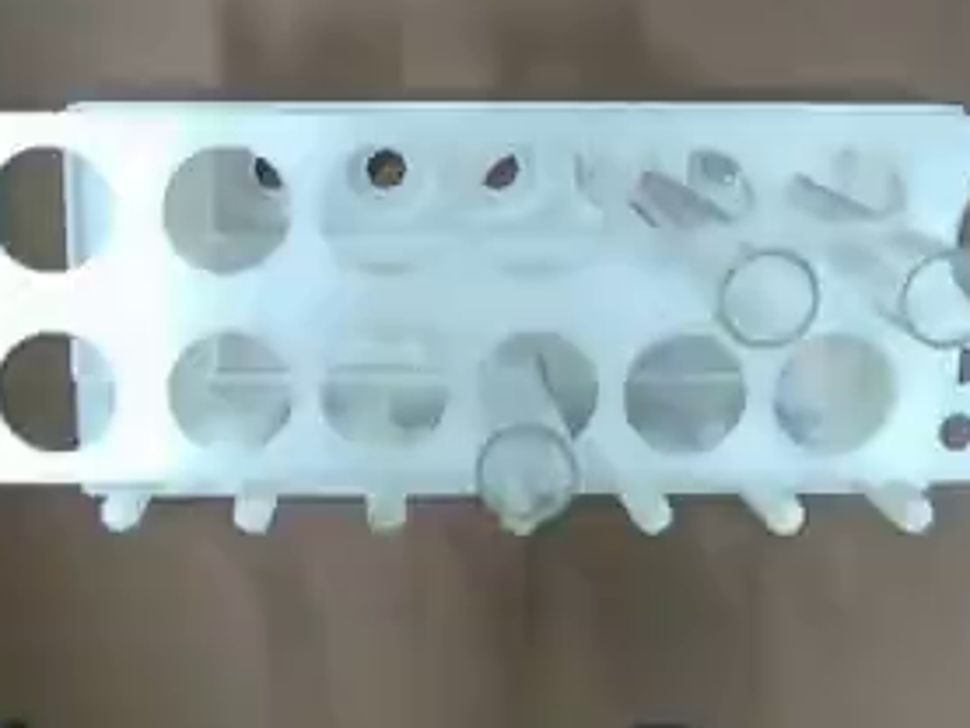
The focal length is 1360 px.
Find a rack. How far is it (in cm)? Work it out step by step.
Location: (600, 295)
Edges: (556, 103), (556, 516)
Apparent size = 516 − 103 = 413 px
Real size ≈ 7.7 cm
Depth = focal length × real size / apparent size = 1360 × 7.7 / 413 = 25.4 cm
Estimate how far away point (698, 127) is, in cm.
24.4
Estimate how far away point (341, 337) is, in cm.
24.9
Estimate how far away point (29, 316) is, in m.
0.248
